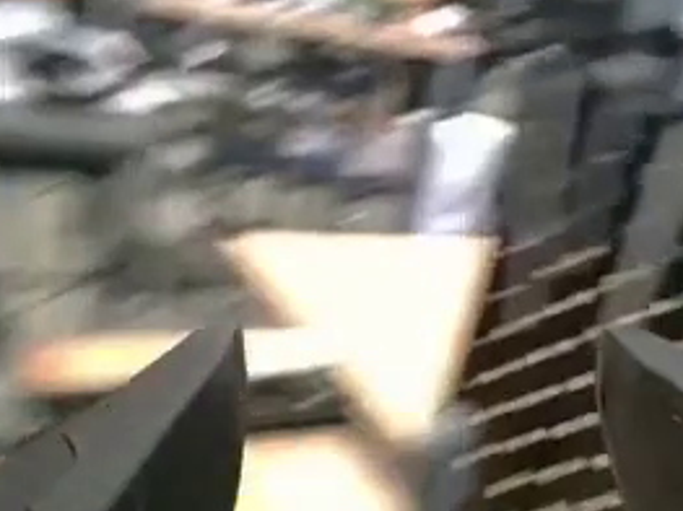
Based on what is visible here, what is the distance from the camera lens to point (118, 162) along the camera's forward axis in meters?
0.984

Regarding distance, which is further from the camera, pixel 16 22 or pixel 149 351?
pixel 16 22

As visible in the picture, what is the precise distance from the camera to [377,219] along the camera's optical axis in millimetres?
3493

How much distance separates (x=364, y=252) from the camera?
136.3cm

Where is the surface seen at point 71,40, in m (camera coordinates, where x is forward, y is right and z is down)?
(1.173, -0.380, -0.303)

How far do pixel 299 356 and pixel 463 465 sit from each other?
51.0cm

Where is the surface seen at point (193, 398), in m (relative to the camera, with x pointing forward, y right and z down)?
(0.082, -0.014, 0.014)

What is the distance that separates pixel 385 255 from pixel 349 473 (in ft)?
2.117

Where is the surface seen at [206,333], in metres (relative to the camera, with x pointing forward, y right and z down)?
(0.100, -0.016, 0.009)

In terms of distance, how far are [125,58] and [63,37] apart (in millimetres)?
91

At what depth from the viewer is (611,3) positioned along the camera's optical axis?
1.175 ft

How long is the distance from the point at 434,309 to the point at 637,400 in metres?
1.095

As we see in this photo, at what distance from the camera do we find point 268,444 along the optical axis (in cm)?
77.2

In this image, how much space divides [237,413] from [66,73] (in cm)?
108.1

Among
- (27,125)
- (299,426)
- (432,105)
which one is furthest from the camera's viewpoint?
(432,105)

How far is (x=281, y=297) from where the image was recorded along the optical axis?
44.32 inches

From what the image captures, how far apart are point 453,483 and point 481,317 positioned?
0.286ft

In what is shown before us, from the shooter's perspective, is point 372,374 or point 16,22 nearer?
point 372,374

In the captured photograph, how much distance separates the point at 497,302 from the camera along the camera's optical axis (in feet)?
1.433

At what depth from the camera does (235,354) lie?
3.85 inches

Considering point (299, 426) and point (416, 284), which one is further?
point (416, 284)

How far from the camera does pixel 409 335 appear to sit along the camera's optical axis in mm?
1075

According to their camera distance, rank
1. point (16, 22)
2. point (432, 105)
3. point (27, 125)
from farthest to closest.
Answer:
point (432, 105) > point (16, 22) > point (27, 125)
